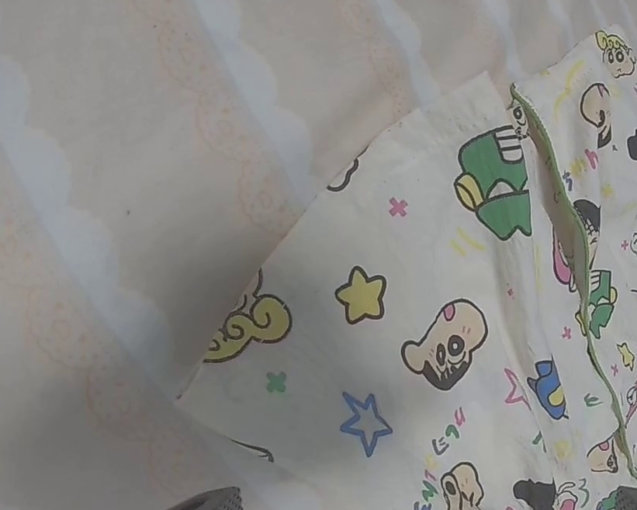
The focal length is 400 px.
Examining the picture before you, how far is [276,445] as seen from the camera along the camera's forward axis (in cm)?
13.8

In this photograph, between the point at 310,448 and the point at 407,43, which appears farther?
the point at 407,43

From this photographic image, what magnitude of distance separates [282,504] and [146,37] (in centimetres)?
17.2

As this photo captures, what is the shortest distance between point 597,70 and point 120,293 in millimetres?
305

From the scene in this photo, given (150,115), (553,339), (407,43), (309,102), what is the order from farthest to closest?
1. (553,339)
2. (407,43)
3. (309,102)
4. (150,115)

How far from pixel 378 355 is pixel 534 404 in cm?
11.2

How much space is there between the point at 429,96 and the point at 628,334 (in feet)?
0.77

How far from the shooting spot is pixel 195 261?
0.14 metres

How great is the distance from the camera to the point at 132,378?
124 millimetres

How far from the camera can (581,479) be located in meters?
0.21

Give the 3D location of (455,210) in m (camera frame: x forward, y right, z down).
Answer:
(0.169, 0.059, -0.020)

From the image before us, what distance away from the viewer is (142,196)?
0.13 metres

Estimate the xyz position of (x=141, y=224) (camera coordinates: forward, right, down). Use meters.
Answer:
(0.130, -0.057, -0.010)

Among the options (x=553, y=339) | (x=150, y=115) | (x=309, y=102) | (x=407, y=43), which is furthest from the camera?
(x=553, y=339)

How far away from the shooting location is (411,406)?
0.527ft

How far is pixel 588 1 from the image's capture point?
0.26 meters

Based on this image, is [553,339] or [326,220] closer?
[326,220]

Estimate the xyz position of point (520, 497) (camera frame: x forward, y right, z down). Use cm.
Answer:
(18.5, 11.0, 14.0)

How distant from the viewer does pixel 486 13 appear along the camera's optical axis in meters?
0.20

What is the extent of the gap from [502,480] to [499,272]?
116 mm

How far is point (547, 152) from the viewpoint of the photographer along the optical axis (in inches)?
7.67

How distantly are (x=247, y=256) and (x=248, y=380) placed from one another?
4.2 centimetres

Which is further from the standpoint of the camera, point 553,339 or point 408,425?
point 553,339
